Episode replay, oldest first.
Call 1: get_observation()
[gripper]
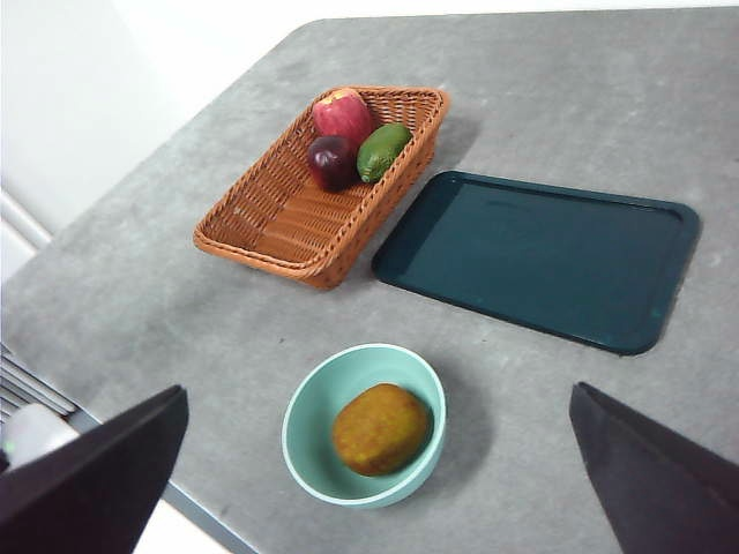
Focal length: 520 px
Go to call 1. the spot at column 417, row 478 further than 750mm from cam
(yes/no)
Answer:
no
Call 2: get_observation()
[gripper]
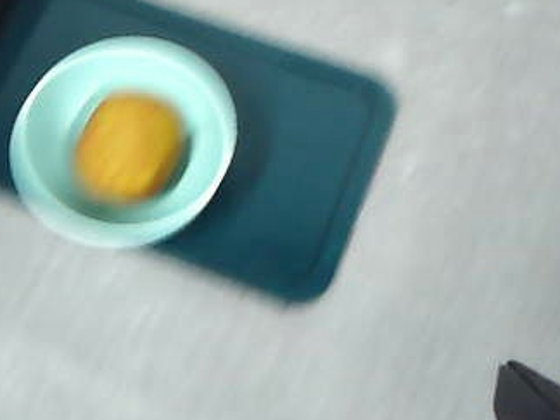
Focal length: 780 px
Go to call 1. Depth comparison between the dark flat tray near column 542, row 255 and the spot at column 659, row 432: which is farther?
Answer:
the dark flat tray near column 542, row 255
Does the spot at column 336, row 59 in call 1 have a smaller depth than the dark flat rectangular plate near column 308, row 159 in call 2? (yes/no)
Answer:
no
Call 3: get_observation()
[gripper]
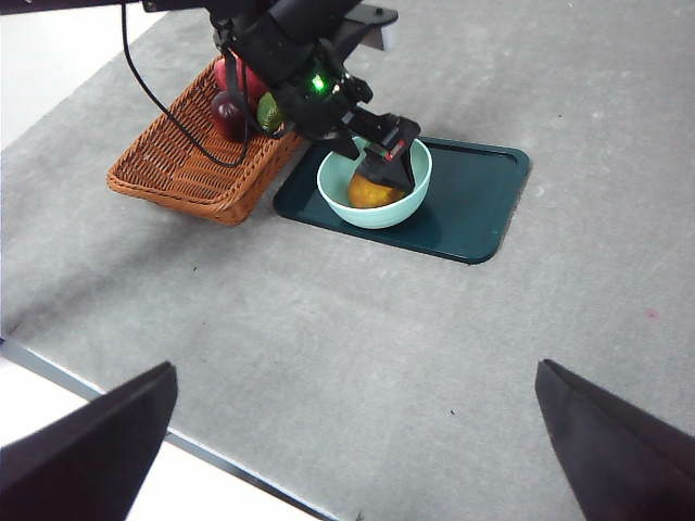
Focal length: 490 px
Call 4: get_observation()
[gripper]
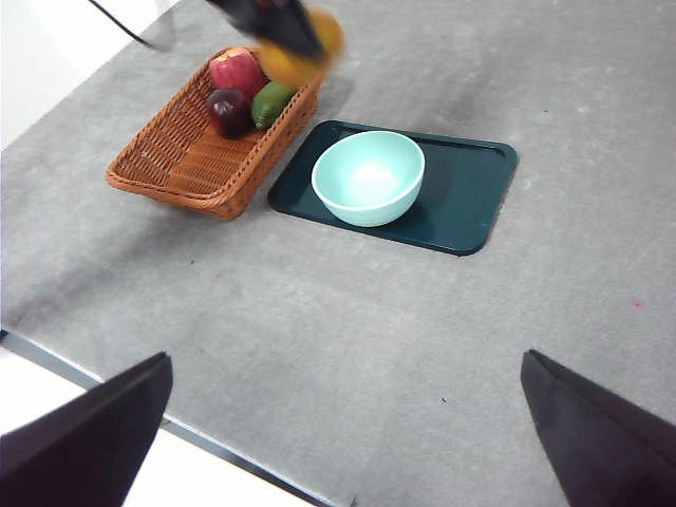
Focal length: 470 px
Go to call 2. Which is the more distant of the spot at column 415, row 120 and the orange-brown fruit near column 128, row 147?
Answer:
the spot at column 415, row 120
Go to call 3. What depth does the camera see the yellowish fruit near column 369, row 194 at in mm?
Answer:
510mm
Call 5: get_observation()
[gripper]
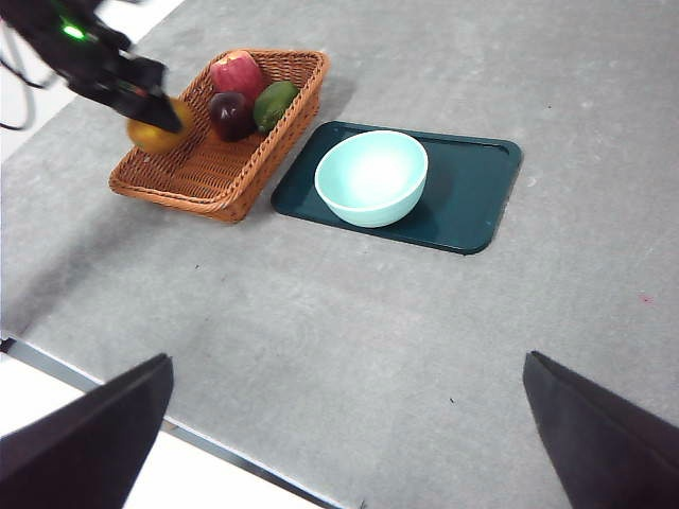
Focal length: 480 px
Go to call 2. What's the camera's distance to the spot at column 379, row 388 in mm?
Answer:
449mm
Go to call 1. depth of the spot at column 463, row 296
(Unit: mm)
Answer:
472mm
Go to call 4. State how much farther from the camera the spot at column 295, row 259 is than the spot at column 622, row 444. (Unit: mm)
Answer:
442mm
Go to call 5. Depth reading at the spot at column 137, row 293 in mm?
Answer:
549mm
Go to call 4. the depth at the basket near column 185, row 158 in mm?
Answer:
660mm
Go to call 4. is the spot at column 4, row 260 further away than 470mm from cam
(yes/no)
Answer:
yes
